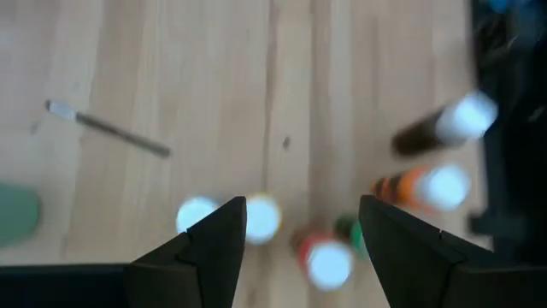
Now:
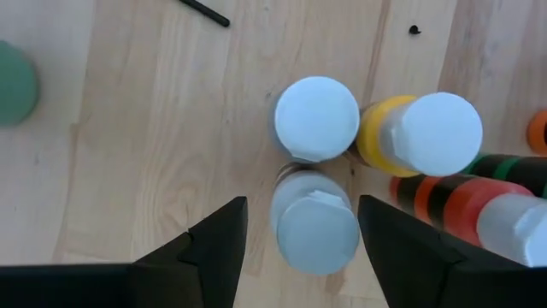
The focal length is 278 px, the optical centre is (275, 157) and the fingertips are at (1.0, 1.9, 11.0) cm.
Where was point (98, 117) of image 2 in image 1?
[83, 227]
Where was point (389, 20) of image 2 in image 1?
[270, 135]
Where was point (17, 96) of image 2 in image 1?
[26, 220]
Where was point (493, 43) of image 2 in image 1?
[336, 144]
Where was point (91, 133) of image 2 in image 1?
[77, 238]
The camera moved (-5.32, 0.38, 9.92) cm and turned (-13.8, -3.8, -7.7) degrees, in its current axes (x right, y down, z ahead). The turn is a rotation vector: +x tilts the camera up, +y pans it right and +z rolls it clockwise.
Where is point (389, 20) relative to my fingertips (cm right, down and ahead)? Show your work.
Match in image 1: (270, 135)
Lens distortion: small
With the camera's turn undone = (270, 135) rotated by (13.8, 3.8, 7.7) degrees = (297, 66)
Parallax in x = 297 - 389 = -92 px
Pixels from centre = 297 - 275 = 22 px
Depth = (focal length · move right - pixels from centre · move ahead) / parallax = (278 · (-5.32) - 22 · 9.92) / (-92) = (-1478.96 - 218.24) / (-92) = -1697.2 / (-92) = 18.4 cm
Right of the camera = (x - centre x) · depth / focal length = (389 - 275) · 18.4 / 278 = 7.5 cm
Down from the camera = (y - centre y) · depth / focal length = (20 - 157) · 18.4 / 278 = -9.1 cm
Offset = (right, down, depth) - fingertips = (7.5, -9.1, 18.4) - (1.0, 1.9, 11.0) = (6.5, -11.0, 7.4) cm
Between the fingers? no
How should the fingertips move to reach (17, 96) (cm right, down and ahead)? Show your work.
Match in image 1: (26, 220)
Lens distortion: small
With the camera's turn undone = (26, 220) rotated by (13.8, 3.8, 7.7) degrees = (58, 120)
Parallax in x = 58 - 17 = 41 px
Pixels from centre = 58 - 275 = -217 px
Depth = (focal length · move right - pixels from centre · move ahead) / parallax = (278 · (-5.32) - (-217) · 9.92) / 41 = (-1478.96 - (-2152.64)) / 41 = 673.68 / 41 = 16.4 cm
Right of the camera ≈ -15.5 cm
Down from the camera ≈ -3.6 cm
Offset = (right, down, depth) - fingertips = (-15.5, -3.6, 16.4) - (1.0, 1.9, 11.0) = (-16.5, -5.5, 5.4) cm
Between the fingers? no
